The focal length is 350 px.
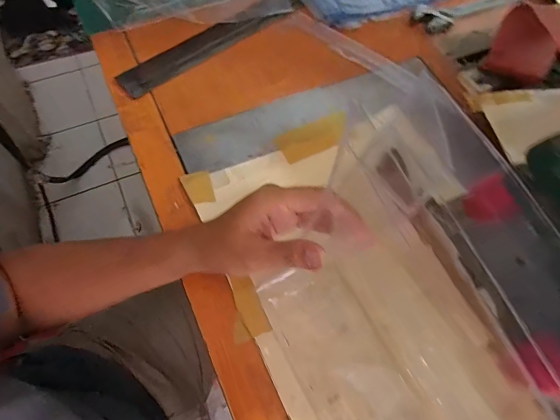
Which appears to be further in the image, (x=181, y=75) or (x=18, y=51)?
(x=18, y=51)

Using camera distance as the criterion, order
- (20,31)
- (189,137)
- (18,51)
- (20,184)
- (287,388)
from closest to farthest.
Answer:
(287,388) → (189,137) → (20,184) → (18,51) → (20,31)

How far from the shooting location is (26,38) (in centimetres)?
157.8

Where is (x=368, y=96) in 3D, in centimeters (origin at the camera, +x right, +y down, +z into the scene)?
(12.0, -15.6, 49.1)

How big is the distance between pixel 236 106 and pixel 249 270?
0.291m

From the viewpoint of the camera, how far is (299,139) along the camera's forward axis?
0.460 metres

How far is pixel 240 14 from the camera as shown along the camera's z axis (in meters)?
0.560

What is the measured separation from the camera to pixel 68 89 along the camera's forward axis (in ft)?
5.330

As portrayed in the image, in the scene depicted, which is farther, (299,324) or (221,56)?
(221,56)

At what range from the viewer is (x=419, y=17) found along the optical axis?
583mm

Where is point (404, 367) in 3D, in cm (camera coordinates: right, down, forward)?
(11.8, 15.0, 35.1)

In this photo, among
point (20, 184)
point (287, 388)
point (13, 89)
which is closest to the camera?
point (287, 388)

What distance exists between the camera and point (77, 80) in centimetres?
161.8

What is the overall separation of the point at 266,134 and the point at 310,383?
296 mm

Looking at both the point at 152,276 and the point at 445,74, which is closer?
the point at 152,276

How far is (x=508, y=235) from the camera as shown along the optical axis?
30.3 centimetres

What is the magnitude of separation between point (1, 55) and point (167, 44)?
1243 mm

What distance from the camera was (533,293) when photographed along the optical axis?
29.0 cm

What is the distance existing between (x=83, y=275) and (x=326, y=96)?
0.372 m

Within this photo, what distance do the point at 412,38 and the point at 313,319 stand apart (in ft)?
1.620

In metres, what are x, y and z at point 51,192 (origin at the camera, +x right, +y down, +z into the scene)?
(-0.841, -0.065, 1.247)

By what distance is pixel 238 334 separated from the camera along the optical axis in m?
0.355

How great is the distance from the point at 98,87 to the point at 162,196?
1.561 m
